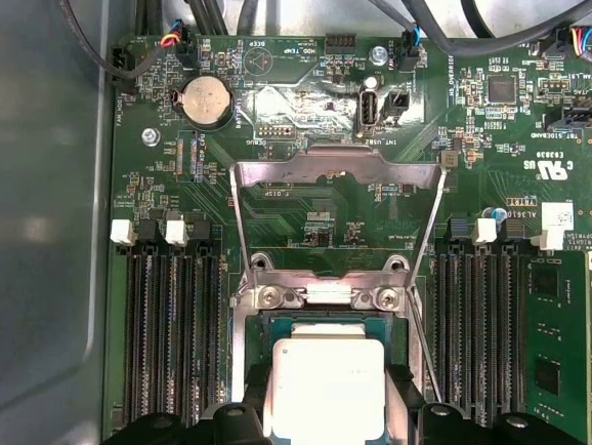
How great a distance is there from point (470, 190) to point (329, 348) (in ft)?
0.281

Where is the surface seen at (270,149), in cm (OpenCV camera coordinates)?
(-1.0, -3.0, 16.8)

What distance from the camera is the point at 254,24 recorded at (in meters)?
0.187

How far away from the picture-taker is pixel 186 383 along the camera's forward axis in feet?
0.534

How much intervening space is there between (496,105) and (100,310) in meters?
0.182

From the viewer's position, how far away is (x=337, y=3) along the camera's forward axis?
0.605 feet

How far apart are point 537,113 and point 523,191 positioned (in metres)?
0.033

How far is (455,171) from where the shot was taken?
0.166 meters

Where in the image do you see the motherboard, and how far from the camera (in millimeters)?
(511, 207), 164 millimeters

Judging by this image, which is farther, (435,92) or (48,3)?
(435,92)

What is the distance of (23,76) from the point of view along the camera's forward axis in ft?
0.396

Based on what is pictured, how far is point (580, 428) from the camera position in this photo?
5.10 inches

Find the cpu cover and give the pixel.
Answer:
(339, 158)

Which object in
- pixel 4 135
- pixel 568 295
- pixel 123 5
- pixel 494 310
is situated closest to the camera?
pixel 4 135

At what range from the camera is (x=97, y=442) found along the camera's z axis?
16.5 centimetres

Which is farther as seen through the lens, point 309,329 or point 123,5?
point 123,5

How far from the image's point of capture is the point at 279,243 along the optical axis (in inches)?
6.54

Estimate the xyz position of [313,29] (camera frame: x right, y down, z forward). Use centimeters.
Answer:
(0.8, -8.8, 18.4)

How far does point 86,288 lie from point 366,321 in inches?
4.28
